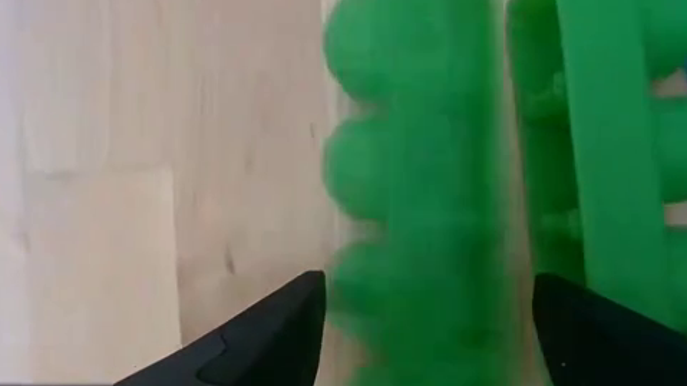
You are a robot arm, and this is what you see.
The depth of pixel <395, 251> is 10 centimetres.
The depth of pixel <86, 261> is 14 centimetres.
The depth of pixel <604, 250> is 9 centimetres.
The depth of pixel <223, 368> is 6 centimetres.
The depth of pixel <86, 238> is 14 centimetres.
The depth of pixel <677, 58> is 10 centimetres.
